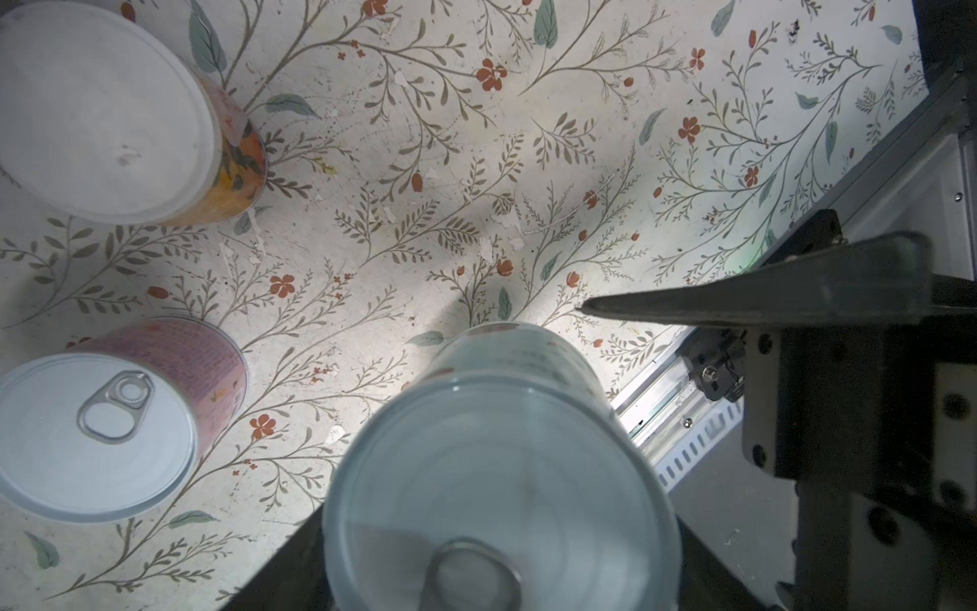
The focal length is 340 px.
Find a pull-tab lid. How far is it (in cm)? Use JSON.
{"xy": [96, 431], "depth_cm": 14.8}
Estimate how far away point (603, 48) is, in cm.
23.7
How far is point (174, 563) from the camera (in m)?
0.224
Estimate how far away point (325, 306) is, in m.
0.220
